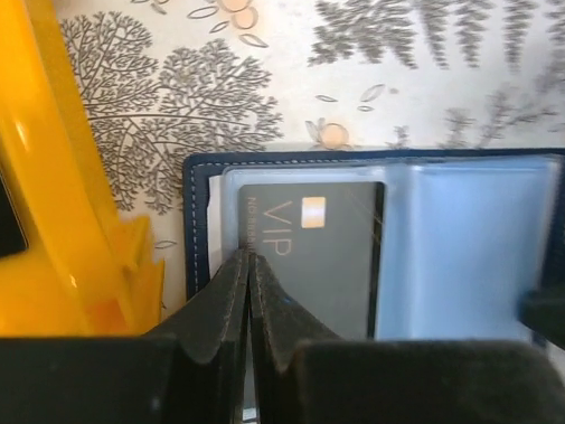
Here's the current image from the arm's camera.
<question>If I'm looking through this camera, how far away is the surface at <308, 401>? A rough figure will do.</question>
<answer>~3 centimetres</answer>
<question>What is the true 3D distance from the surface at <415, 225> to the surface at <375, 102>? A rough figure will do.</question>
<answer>~5 centimetres</answer>
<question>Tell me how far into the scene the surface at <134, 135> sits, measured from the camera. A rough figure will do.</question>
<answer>~15 centimetres</answer>
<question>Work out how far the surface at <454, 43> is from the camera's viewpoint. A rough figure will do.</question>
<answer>~17 centimetres</answer>
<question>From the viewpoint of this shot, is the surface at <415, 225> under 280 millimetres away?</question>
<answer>yes</answer>
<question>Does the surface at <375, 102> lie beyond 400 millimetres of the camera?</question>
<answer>no</answer>
